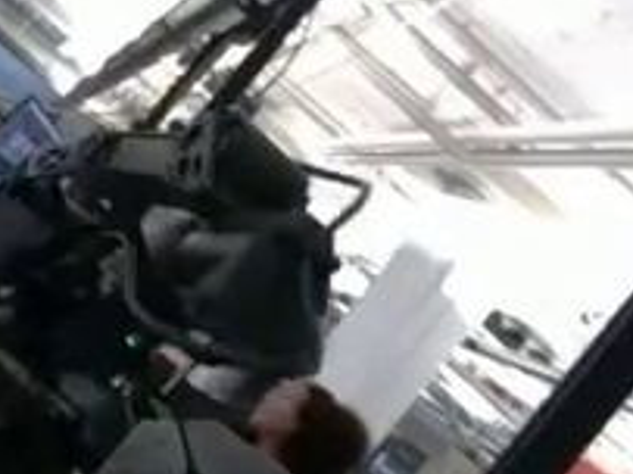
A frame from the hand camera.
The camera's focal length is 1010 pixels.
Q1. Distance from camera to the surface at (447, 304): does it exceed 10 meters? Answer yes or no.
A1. No.

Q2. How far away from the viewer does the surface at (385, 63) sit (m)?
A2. Somewhere near 5.17 meters.

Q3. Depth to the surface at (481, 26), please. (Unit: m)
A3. It's roughly 4.62 meters from the lens.

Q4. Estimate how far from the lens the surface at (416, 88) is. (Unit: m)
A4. 5.15 meters or so.

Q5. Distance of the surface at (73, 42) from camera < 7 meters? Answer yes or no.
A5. Yes.

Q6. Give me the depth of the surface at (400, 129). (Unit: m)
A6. The surface at (400, 129) sits about 5.19 meters away.

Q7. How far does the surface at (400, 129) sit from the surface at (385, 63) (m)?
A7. I'd say 0.33 meters.

